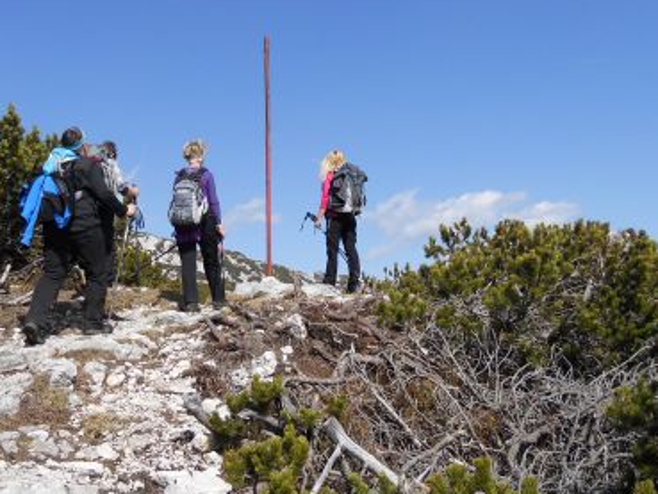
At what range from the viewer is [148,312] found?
846cm

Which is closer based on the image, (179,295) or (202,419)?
(202,419)

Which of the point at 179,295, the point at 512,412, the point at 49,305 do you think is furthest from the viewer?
the point at 179,295

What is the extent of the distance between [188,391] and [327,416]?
192 cm

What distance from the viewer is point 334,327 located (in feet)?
22.4

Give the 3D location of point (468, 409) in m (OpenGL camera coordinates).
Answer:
(0.98, -1.16, -5.39)

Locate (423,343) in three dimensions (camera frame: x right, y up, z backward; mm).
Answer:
(788, -810, -6289)

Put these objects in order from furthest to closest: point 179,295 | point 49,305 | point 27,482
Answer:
1. point 179,295
2. point 49,305
3. point 27,482

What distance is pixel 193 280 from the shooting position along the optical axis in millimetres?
8291

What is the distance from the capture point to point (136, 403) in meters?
5.88

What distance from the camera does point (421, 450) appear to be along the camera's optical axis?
16.3 ft

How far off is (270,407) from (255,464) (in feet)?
2.80

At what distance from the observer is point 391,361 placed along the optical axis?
5902mm

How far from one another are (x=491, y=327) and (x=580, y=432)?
1.17 metres

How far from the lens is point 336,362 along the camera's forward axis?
6395mm

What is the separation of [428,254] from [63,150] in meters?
3.99

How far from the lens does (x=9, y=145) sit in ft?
29.7

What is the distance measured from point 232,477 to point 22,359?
371cm

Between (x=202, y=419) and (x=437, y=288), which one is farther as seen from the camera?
(x=437, y=288)

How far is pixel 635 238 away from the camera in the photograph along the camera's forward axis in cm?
660

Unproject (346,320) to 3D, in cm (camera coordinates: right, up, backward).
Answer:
(16, -70, -702)

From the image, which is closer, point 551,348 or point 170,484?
point 170,484

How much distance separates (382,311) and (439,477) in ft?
8.79
